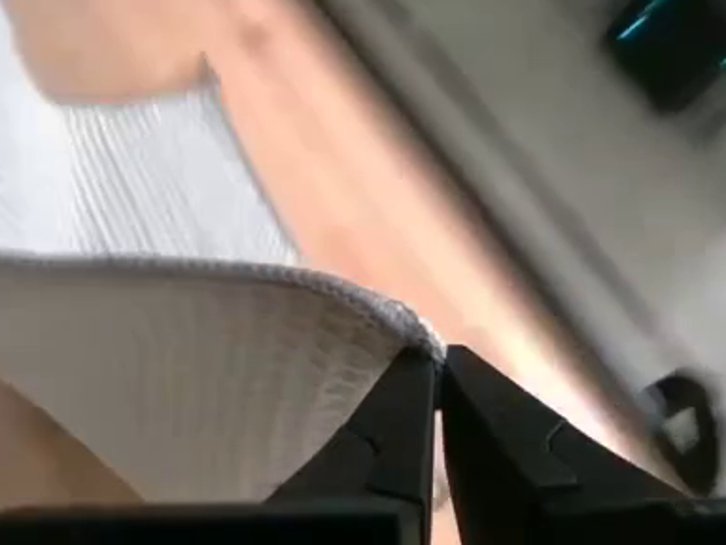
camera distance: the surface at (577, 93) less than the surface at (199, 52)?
no
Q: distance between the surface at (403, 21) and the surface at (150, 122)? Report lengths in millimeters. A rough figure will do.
1925 millimetres
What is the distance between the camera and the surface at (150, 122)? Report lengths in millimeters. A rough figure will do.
461 millimetres
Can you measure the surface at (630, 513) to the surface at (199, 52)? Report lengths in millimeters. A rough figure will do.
556 millimetres
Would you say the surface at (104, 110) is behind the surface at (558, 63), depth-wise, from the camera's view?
no
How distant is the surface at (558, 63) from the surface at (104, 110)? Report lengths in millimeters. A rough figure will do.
2355 millimetres
